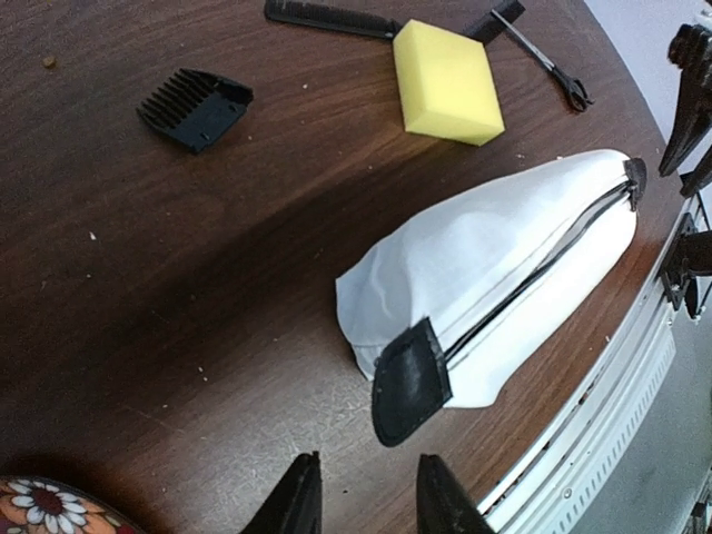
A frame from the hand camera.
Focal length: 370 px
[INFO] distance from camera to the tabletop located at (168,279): 18 cm
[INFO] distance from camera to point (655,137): 45 cm
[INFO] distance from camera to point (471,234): 14 cm
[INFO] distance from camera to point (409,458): 22 cm
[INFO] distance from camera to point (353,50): 24 cm
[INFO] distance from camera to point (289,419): 20 cm
